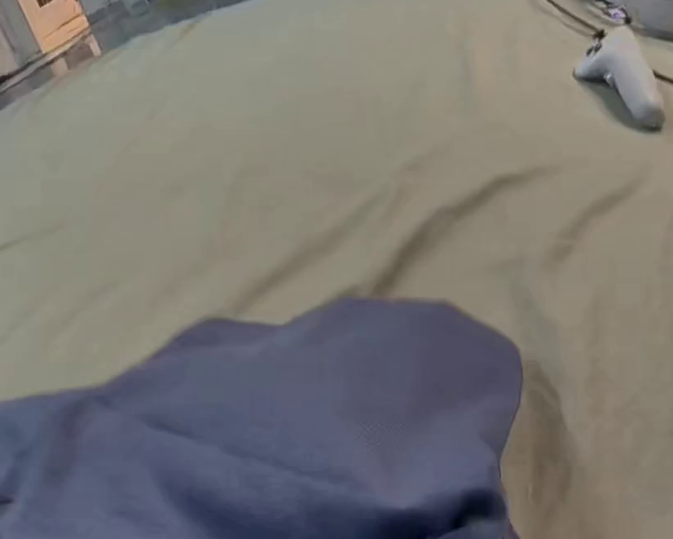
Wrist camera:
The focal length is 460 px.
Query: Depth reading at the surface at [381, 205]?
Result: Around 11.1 inches
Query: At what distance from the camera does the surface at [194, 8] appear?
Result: Around 159.8 inches
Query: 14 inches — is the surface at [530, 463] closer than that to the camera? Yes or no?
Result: Yes
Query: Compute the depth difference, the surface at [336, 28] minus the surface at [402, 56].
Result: Around 4.9 inches
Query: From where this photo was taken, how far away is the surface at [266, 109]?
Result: Around 16.8 inches
